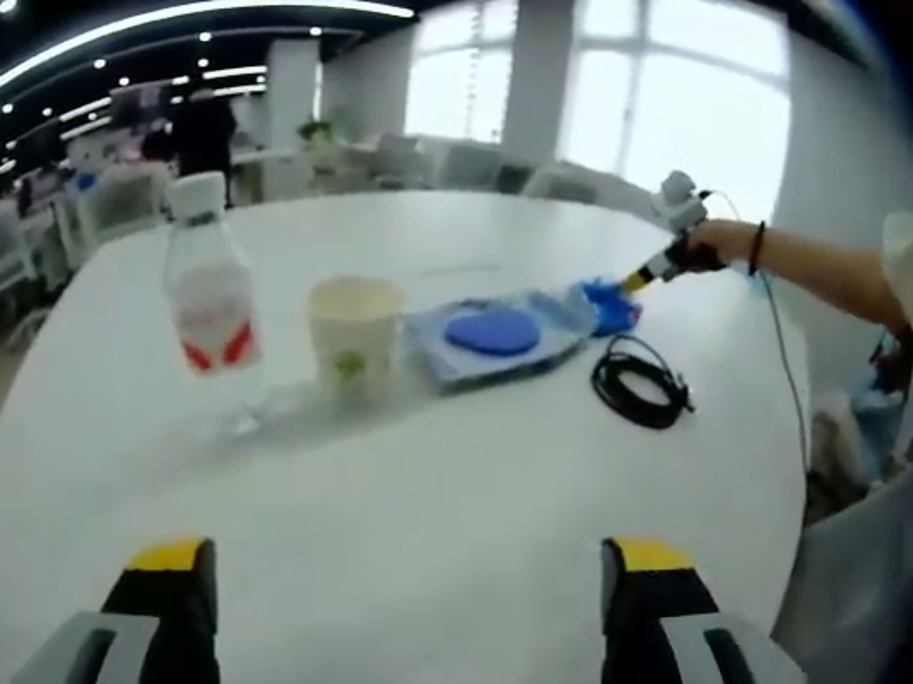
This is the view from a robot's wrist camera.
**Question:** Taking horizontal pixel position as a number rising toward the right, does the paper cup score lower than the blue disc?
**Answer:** Yes

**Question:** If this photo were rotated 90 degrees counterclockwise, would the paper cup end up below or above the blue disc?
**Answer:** Below

